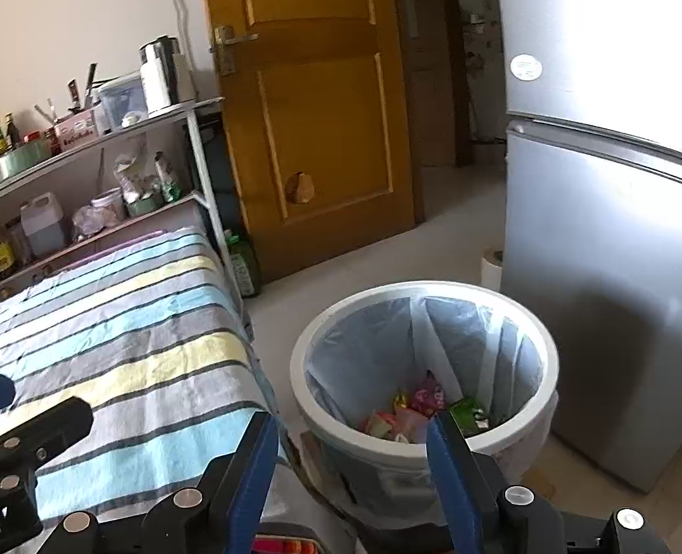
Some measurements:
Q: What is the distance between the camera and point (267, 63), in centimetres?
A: From the viewpoint of this photo, point (267, 63) is 119.7 cm away.
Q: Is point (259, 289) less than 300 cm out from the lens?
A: Yes
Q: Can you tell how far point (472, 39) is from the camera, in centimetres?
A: Seen from the camera, point (472, 39) lies at a depth of 269.5 cm.
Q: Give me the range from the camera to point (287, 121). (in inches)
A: From the lens, point (287, 121) is about 52.0 in away.
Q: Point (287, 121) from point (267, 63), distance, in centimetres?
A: Between point (287, 121) and point (267, 63), the distance is 23.0 cm.
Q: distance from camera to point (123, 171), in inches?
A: From where the picture was taken, point (123, 171) is about 45.6 in away.
